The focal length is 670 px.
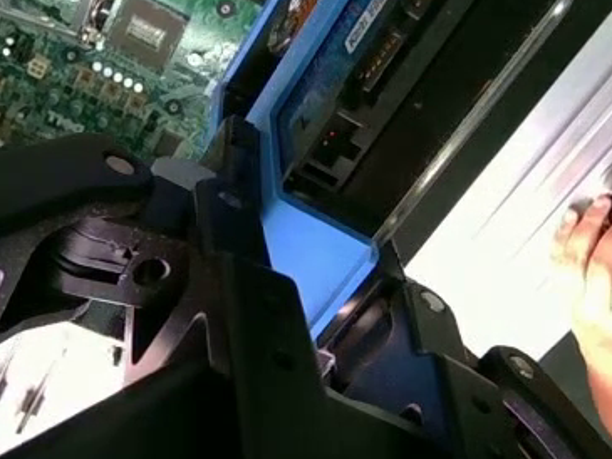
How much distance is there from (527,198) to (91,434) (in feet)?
1.646

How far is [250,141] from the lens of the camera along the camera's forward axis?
6.06 inches

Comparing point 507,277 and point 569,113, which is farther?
point 507,277

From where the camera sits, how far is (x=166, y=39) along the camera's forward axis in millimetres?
423

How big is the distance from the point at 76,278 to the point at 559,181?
0.479 metres

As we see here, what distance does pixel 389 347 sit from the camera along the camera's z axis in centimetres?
12.2

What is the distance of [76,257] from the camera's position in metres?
0.103

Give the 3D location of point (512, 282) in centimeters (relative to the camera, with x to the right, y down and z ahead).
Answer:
(17.0, 4.4, 56.8)

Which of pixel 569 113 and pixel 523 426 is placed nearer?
pixel 523 426

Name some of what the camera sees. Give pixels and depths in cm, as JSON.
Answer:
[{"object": "disk", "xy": [384, 24], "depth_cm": 13.0}]

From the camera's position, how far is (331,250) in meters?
0.141

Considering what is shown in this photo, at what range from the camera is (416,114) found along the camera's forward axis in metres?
0.138

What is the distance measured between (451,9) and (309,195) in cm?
4.6

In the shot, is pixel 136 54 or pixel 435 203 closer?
pixel 435 203

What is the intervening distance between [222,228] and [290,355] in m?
0.031

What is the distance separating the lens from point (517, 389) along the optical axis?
0.121 meters

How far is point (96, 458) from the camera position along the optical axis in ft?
0.217

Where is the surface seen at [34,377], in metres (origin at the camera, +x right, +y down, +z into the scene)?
(-0.245, 0.134, 0.576)
